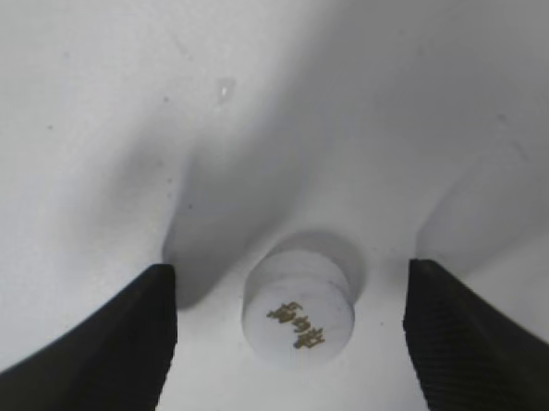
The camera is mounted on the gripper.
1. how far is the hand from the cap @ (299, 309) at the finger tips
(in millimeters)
approximately 15 mm
